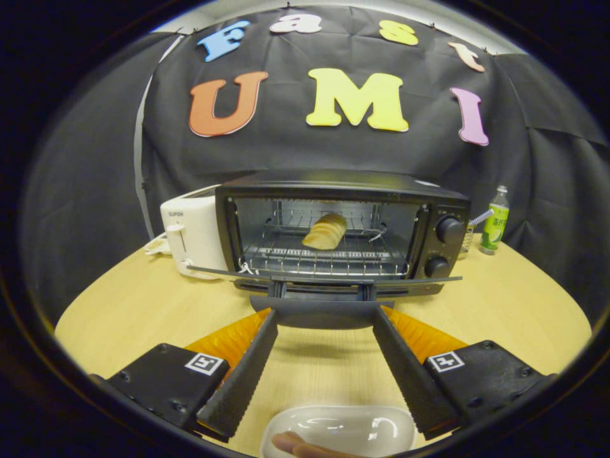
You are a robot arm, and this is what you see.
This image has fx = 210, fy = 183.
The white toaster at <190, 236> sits 30.6 centimeters from the camera.
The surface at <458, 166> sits 57.5 centimeters from the camera.
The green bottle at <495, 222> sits 36.3 centimeters from the camera.
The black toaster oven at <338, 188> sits 22.0 centimeters from the camera.
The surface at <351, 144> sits 60.5 centimeters from the camera.
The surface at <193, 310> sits 27.0 centimeters from the camera.
